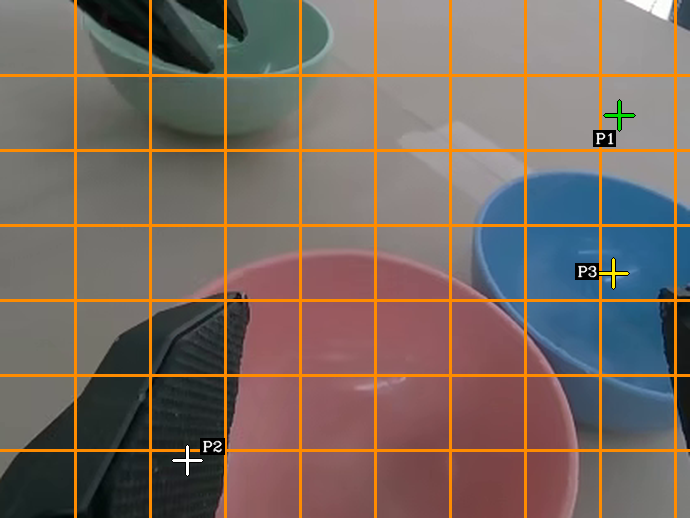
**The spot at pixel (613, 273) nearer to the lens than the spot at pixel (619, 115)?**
Yep

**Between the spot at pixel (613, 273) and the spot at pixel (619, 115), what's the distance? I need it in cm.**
22.3 cm

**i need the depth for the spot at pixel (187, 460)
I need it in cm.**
7.8 cm

